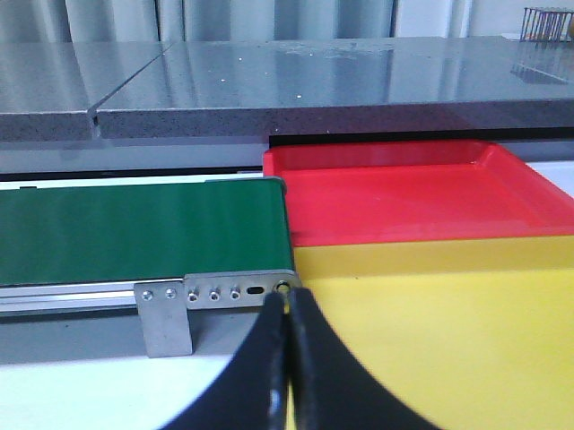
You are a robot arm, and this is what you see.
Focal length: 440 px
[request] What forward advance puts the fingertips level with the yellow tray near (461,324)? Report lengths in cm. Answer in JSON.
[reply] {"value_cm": 19.9}
